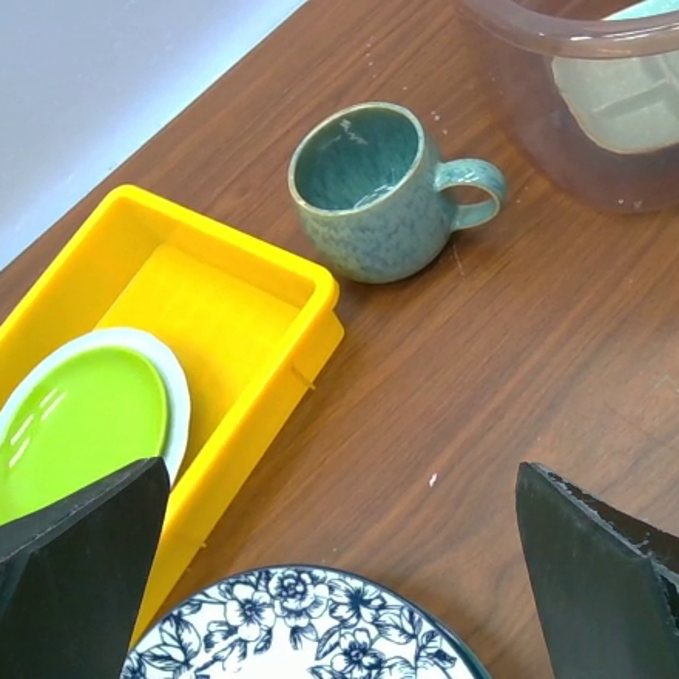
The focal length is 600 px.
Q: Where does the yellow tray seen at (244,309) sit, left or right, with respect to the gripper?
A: left
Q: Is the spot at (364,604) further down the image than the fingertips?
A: yes
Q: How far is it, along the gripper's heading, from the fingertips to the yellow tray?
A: 26.9 cm
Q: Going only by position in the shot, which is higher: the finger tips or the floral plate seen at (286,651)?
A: the finger tips
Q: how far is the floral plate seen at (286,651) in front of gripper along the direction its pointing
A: 1.8 cm
